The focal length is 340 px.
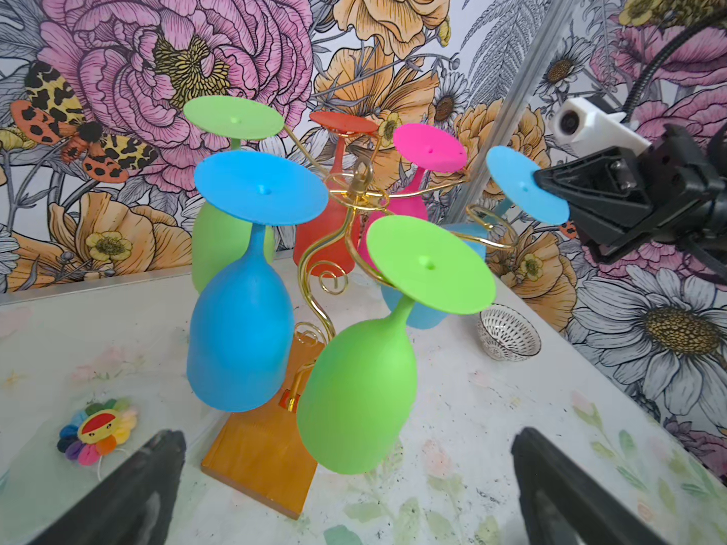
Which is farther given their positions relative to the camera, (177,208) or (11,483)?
(177,208)

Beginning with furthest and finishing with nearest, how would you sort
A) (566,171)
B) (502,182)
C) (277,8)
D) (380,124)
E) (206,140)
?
1. (380,124)
2. (206,140)
3. (277,8)
4. (566,171)
5. (502,182)

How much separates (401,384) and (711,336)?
731 mm

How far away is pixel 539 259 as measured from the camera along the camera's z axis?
2.846 feet

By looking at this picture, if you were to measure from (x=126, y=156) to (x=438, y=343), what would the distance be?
575mm

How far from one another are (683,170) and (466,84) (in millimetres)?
575

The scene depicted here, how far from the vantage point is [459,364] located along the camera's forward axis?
625mm

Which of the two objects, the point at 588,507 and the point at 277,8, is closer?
the point at 588,507

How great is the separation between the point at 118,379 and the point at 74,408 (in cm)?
5.0

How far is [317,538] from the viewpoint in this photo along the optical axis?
0.380 metres

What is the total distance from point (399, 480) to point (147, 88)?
576 mm

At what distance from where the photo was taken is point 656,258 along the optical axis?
687 millimetres

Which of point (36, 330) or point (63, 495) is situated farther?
point (36, 330)

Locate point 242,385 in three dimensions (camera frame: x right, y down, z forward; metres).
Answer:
(-0.089, 0.076, 0.249)

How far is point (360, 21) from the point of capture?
0.526 meters

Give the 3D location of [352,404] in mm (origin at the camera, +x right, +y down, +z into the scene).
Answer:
(-8, 80, 227)

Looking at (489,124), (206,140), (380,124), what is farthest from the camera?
(489,124)

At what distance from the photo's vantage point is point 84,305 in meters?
0.487

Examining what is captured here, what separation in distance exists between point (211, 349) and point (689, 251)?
38.8cm

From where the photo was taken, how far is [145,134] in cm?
45.9

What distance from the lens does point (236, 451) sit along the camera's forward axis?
1.296 ft

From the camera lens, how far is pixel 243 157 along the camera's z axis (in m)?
0.211

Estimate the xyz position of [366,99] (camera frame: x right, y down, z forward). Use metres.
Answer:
(0.003, -0.299, 0.618)
